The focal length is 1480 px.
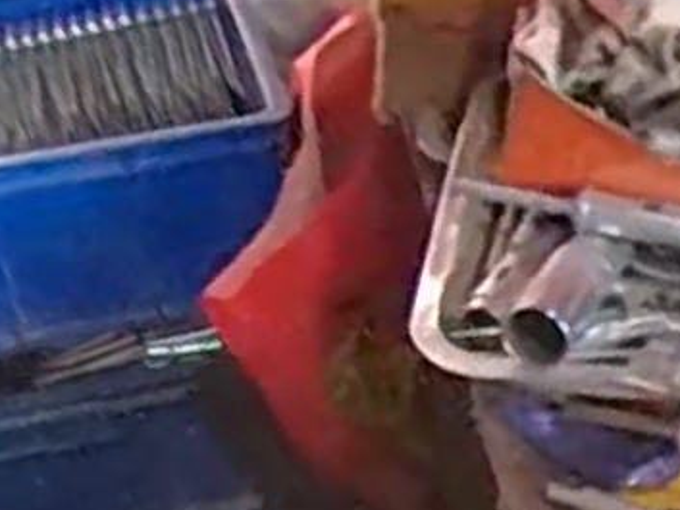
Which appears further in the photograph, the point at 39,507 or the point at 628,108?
the point at 39,507

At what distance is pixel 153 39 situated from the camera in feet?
3.770

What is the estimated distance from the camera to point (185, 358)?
101.1 centimetres

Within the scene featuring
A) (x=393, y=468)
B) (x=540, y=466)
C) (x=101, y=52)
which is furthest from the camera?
(x=101, y=52)

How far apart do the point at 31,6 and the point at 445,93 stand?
47.8 cm

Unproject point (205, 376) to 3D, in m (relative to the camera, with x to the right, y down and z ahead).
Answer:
(-0.091, 0.082, 1.001)

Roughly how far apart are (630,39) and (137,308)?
46.4 cm

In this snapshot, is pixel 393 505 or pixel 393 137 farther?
pixel 393 505

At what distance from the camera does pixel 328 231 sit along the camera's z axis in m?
0.861

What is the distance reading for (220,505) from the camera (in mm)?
1047

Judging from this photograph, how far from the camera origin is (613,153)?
2.133ft

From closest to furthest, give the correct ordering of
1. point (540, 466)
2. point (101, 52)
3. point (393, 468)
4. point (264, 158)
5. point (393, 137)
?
point (540, 466) < point (393, 137) < point (264, 158) < point (393, 468) < point (101, 52)

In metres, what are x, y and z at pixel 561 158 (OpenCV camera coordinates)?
(0.099, -0.043, 0.661)

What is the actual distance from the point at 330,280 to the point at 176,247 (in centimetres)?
12.7

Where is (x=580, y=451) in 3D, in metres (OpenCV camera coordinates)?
(0.102, 0.083, 0.628)

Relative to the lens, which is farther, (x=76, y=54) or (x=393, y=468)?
(x=76, y=54)

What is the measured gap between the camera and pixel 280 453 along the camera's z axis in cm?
102.7

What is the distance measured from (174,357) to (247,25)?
0.348 metres

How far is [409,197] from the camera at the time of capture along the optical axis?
2.800ft

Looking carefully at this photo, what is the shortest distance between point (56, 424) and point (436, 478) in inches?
10.61

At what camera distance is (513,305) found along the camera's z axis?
64.7 centimetres

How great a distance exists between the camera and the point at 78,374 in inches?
39.16

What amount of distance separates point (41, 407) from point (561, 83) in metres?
0.476
